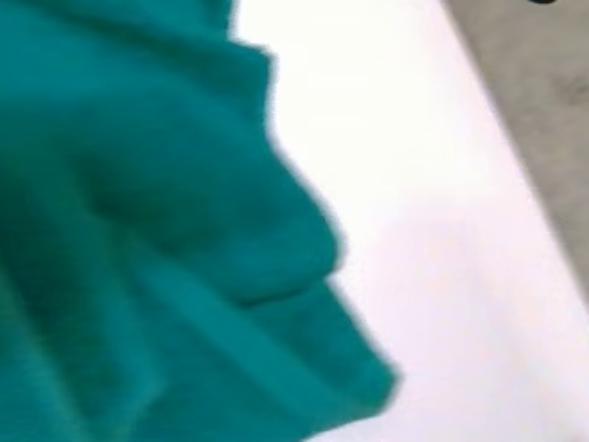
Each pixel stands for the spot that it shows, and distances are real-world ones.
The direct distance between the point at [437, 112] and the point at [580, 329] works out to 8.9 inches.
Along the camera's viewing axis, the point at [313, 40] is 18.2 inches out.
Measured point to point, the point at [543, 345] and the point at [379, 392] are 9.7 inches apart.
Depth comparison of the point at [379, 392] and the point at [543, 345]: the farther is the point at [543, 345].
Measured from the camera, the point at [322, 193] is 16.0 inches away.
